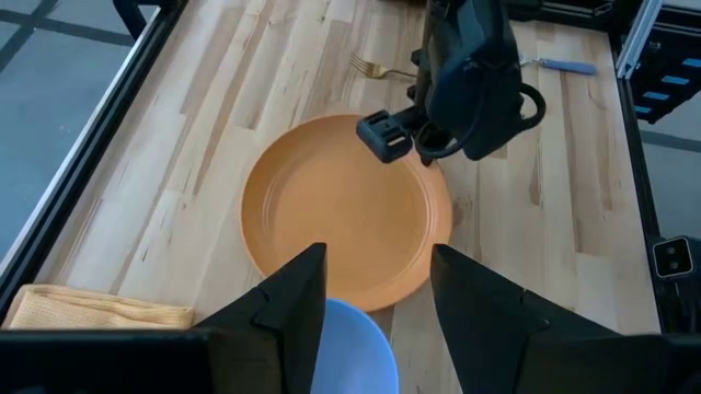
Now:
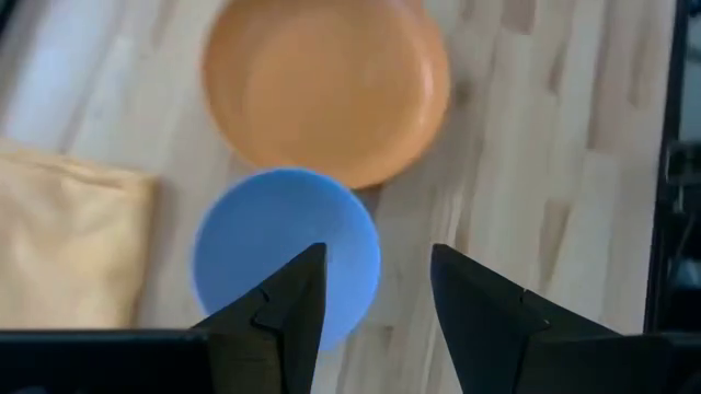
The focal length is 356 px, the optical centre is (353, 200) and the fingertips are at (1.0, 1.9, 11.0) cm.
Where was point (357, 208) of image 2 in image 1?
[373, 329]
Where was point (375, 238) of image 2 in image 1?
[391, 359]
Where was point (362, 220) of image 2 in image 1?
[378, 340]
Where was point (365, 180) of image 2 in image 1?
[378, 303]
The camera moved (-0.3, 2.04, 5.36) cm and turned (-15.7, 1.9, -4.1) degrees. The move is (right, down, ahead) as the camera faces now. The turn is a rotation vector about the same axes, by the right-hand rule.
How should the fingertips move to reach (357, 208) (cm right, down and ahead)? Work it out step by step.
Same point in image 1: (373, 329)
Lens distortion: small
With the camera's turn undone = (373, 329) rotated by (15.7, -1.9, 4.1) degrees = (355, 227)
Parallax in y = 227 - 208 = 19 px
Pixels from centre = 227 - 200 = 27 px
Depth = (focal length × move down - pixels from centre × move ahead) / parallax = (356 × 2.04 - 27 × 5.36) / 19 = (726.24 - 144.72) / 19 = 581.52 / 19 = 30.6 cm
Right of the camera = (x - centre x) × depth / focal length = (357 - 353) × 30.6 / 356 = 0.3 cm
Down from the camera = (y - centre y) × depth / focal length = (208 - 200) × 30.6 / 356 = 0.7 cm
Offset = (right, down, depth) - fingertips = (0.3, 0.7, 30.6) - (1.0, 1.9, 11.0) = (-0.7, -1.2, 19.6) cm
Between the fingers? no
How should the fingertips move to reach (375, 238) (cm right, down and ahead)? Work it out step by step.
Same point in image 1: (391, 359)
Lens distortion: small, but there's too little parallax to triangulate reliably
Depth by eye ≈ 30.8 cm
Right of the camera = (x - centre x) × depth / focal length = (375 - 353) × 30.8 / 356 = 1.9 cm
Down from the camera = (y - centre y) × depth / focal length = (238 - 200) × 30.8 / 356 = 3.3 cm
Offset = (right, down, depth) - fingertips = (1.9, 3.3, 30.8) - (1.0, 1.9, 11.0) = (0.9, 1.4, 19.8) cm
Between the fingers? no
